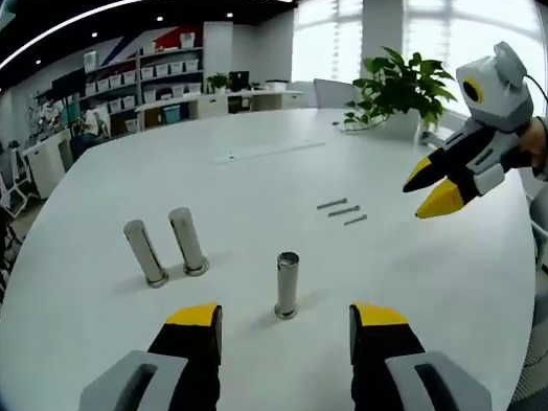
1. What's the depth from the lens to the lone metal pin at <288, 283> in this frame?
14.0 cm or so.
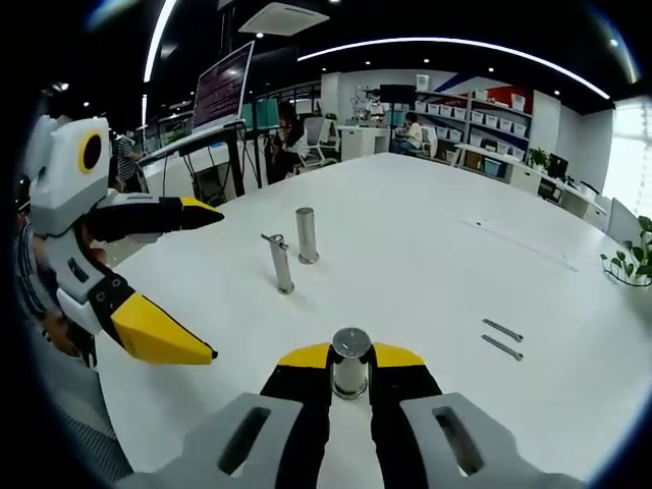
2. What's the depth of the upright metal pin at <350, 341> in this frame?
10.4 cm or so.
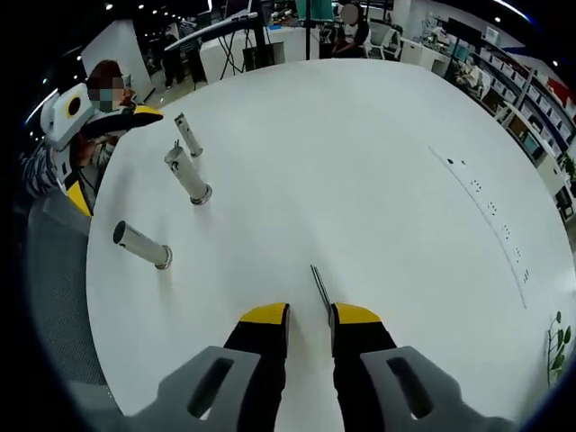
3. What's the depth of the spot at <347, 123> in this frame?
23.8 cm or so.
